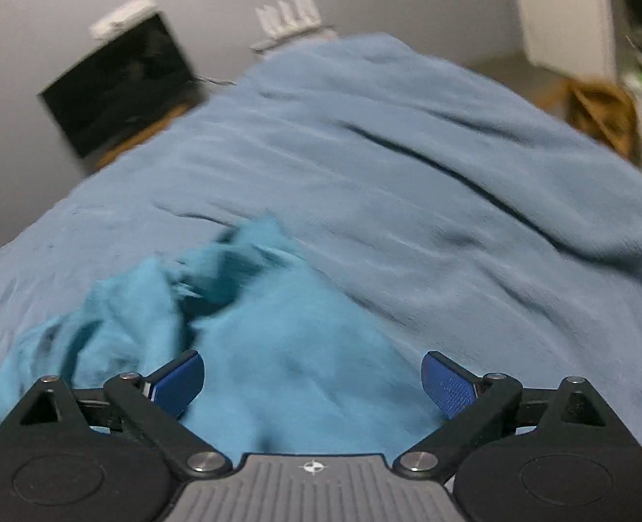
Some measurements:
camera range to the dark screen: 138 centimetres
the point at (382,19) distance from viewpoint: 162 centimetres
